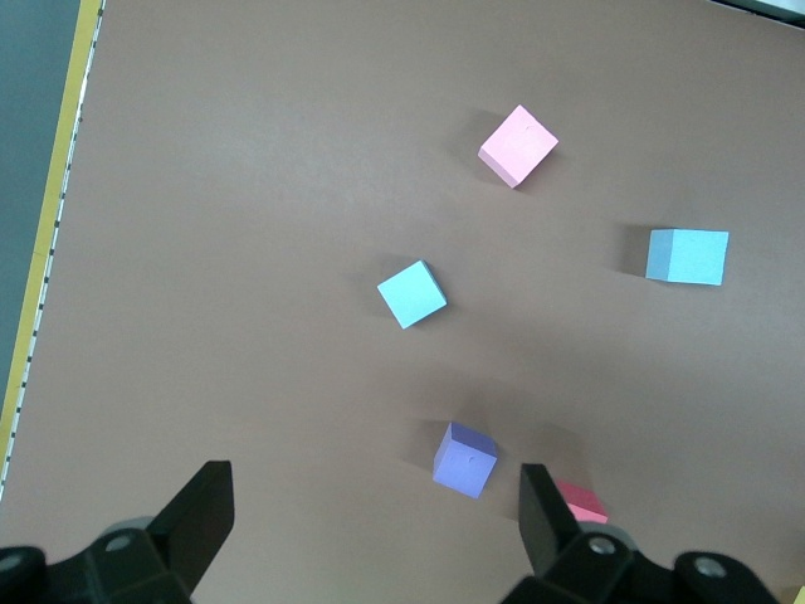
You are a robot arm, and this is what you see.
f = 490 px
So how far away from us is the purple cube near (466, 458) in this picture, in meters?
0.596m
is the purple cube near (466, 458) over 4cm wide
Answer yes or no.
yes
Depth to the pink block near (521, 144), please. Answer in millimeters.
544mm
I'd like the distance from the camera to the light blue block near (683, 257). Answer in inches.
21.4in
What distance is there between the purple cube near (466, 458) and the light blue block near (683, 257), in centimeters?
34.3cm
